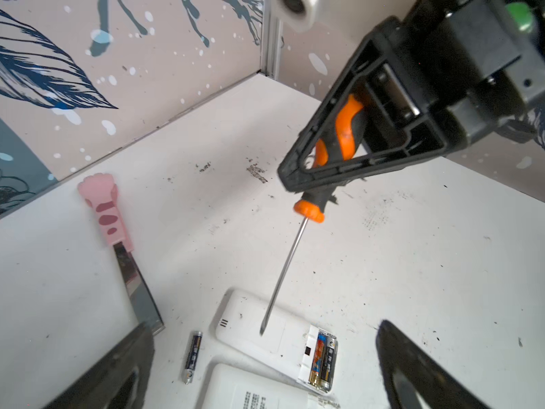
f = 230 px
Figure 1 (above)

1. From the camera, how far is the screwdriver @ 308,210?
roughly 5.3 inches
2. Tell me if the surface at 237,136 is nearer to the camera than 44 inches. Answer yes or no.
yes
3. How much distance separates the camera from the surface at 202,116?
roughly 19.2 inches
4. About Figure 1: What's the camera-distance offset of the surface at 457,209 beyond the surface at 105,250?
roughly 4.1 inches
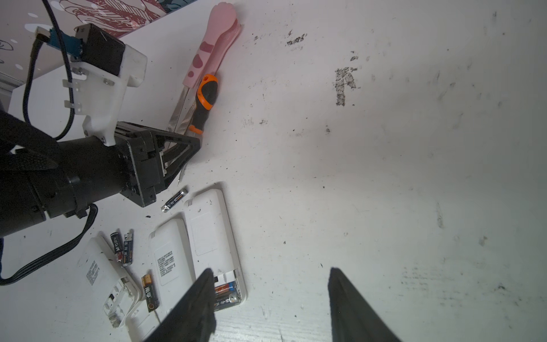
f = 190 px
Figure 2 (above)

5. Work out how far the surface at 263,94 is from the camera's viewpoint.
roughly 10.3 inches
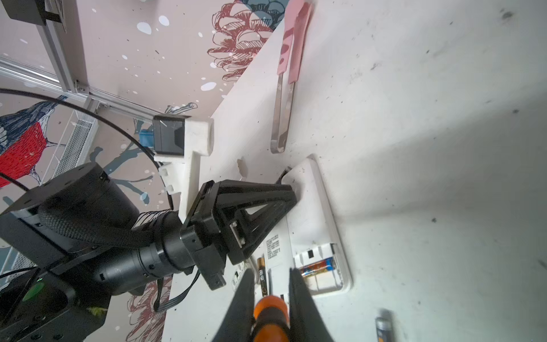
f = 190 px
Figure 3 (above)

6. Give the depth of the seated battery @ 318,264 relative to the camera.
roughly 6.8 inches
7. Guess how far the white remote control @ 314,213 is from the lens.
roughly 7.5 inches
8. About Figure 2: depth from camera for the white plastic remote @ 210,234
roughly 9.0 inches
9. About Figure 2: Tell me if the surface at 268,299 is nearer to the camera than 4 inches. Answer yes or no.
no
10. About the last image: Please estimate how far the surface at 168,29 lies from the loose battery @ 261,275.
roughly 22.2 inches
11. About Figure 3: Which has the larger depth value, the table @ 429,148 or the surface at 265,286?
the surface at 265,286
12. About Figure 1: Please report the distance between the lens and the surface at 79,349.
roughly 9.2 inches
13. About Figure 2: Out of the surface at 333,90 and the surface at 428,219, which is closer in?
the surface at 428,219
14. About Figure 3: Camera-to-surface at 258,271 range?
roughly 10.5 inches
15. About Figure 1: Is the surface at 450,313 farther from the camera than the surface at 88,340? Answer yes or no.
yes
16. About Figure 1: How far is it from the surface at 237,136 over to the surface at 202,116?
roughly 3.9 inches
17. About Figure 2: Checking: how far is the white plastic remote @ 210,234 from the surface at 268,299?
roughly 3.7 inches
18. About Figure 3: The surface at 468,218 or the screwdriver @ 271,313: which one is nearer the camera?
the screwdriver @ 271,313
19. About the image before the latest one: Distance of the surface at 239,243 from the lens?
roughly 9.2 inches
